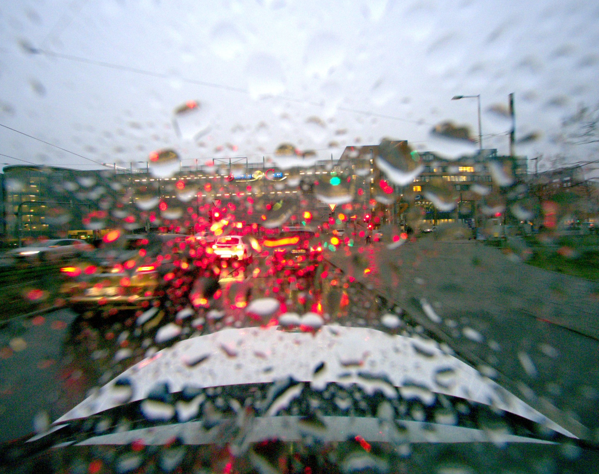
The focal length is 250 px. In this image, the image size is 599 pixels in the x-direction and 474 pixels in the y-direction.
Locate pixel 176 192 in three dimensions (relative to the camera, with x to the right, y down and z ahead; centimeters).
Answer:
(-3888, -1385, 7569)

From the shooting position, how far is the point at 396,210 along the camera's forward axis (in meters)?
38.7

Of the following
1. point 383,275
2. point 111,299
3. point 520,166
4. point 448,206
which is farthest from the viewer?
point 448,206

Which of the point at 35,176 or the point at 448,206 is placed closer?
the point at 448,206

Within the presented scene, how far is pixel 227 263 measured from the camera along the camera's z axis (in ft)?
39.7

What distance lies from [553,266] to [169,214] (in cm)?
8393

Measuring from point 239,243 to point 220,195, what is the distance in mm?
9299

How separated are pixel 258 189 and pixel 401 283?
74205mm

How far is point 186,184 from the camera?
7549 centimetres

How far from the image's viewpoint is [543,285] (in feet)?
18.9

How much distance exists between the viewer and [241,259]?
12324 mm

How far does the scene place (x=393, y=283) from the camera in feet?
22.7

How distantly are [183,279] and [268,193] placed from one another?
72.5 m

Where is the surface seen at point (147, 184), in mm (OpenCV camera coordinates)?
(-48160, -16388, 75688)

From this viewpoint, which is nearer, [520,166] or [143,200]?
[520,166]

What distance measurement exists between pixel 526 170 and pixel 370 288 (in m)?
17.3

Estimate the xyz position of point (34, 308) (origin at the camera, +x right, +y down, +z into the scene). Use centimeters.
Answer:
(-538, 143, 485)

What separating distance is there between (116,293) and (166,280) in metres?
0.80

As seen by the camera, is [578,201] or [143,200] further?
[143,200]

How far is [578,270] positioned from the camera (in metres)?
7.15

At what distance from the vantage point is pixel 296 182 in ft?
70.2

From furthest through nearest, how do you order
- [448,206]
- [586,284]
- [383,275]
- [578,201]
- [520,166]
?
[448,206] → [578,201] → [520,166] → [383,275] → [586,284]

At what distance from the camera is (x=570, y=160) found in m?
10.2
